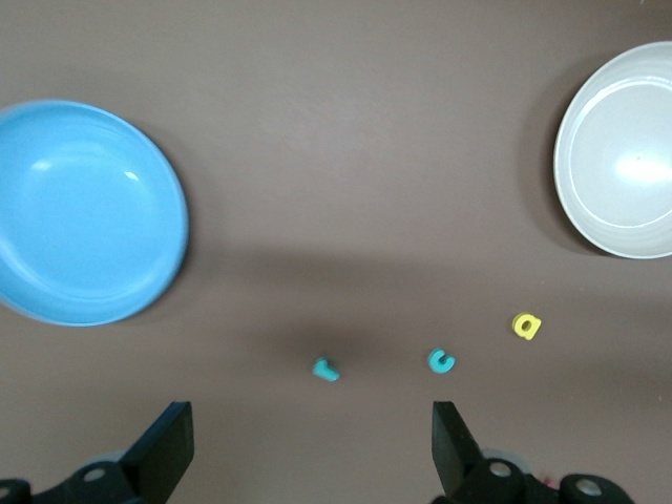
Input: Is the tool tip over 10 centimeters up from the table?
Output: Yes.
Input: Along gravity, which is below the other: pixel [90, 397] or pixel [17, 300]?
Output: Pixel [90, 397].
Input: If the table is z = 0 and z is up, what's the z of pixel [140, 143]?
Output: About 1.7 centimeters.
